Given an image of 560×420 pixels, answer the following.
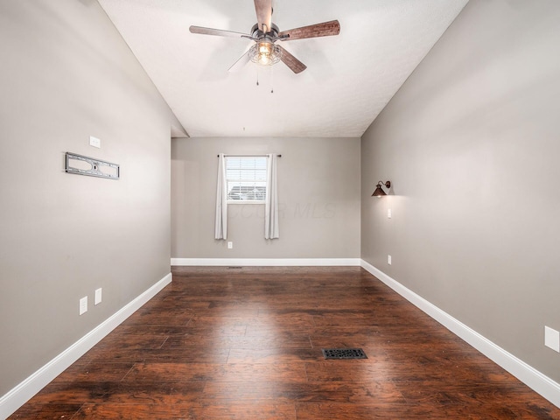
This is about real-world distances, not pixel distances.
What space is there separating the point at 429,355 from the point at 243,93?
3.46 metres

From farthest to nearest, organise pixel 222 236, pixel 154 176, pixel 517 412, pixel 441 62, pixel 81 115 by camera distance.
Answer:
1. pixel 222 236
2. pixel 154 176
3. pixel 441 62
4. pixel 81 115
5. pixel 517 412

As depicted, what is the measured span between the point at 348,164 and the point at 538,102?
332 cm

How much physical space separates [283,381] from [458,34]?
310 cm

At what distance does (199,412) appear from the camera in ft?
4.39

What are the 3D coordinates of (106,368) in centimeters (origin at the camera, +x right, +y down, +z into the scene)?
(-120, 109, 172)

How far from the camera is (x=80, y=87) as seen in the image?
1919 mm

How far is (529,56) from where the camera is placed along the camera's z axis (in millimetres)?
1565

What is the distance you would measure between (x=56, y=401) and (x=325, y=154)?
4.57 meters

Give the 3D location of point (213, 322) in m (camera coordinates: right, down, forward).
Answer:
(-0.64, 1.08, 2.40)

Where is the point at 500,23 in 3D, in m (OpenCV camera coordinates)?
(1.56, -1.32, 1.77)

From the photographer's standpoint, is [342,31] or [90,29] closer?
[90,29]

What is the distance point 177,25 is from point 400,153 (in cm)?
283

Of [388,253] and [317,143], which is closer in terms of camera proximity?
[388,253]

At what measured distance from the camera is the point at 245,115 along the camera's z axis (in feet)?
12.9

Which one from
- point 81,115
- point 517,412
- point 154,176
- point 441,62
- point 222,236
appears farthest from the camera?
point 222,236

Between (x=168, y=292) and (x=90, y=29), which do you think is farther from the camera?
(x=168, y=292)

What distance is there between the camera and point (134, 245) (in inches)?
105

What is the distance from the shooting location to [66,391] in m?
1.50

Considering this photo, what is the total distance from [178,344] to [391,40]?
3.44 m

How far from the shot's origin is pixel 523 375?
158 centimetres

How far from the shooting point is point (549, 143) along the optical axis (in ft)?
4.75

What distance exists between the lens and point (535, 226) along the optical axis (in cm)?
153
